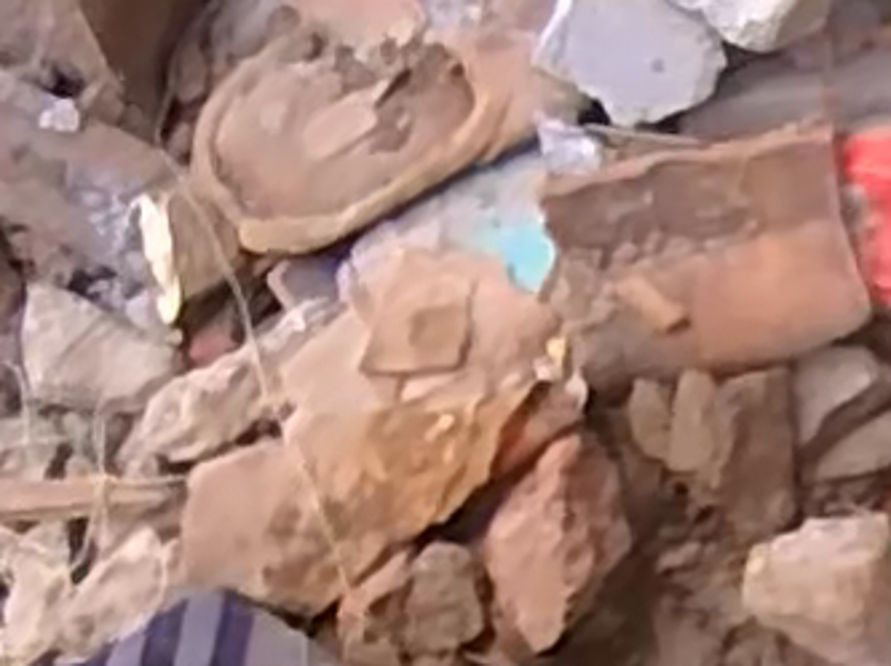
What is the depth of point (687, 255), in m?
0.694
